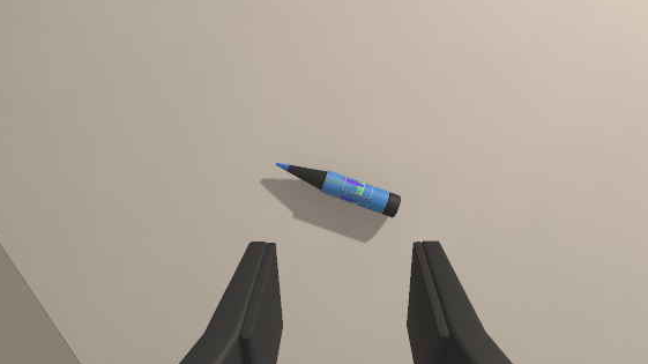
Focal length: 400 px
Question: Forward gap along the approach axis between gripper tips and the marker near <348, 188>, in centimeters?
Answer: 20 centimeters

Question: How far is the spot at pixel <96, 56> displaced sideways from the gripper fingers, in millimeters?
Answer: Left: 191 millimeters

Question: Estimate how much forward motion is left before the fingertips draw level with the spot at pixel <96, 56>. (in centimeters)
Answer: 25 centimeters

